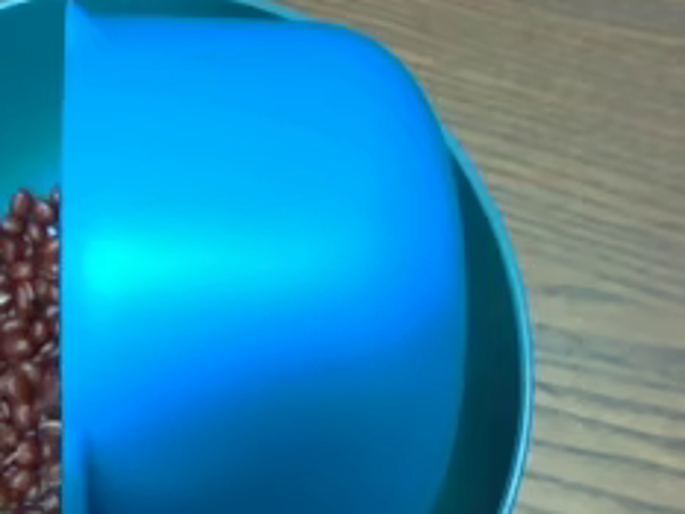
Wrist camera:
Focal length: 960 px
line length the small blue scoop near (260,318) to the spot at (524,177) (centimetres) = 22.2
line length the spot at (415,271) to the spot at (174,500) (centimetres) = 3.7
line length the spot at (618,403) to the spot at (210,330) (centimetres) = 21.6
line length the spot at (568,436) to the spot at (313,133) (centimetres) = 20.1
